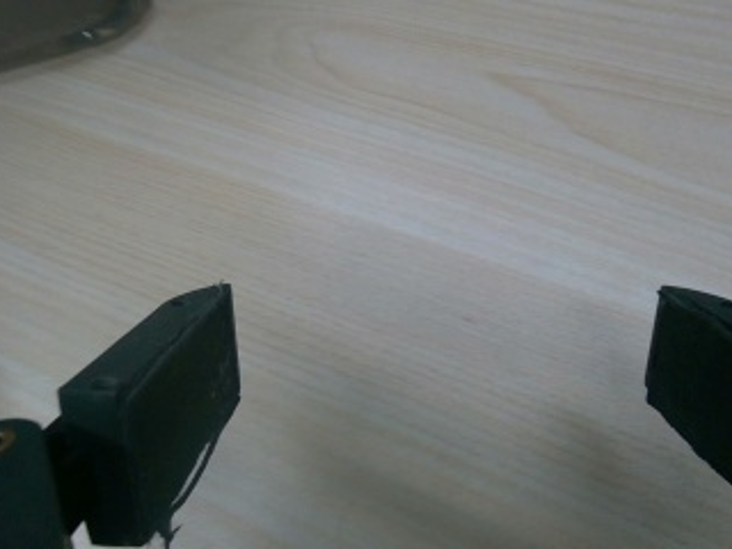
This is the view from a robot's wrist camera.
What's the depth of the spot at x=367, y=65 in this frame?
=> 0.18 meters
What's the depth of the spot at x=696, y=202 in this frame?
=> 0.13 meters
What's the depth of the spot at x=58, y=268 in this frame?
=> 0.15 meters
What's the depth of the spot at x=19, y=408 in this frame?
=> 0.13 meters
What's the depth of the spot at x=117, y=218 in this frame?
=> 0.16 meters
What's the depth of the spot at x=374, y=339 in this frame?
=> 0.13 meters
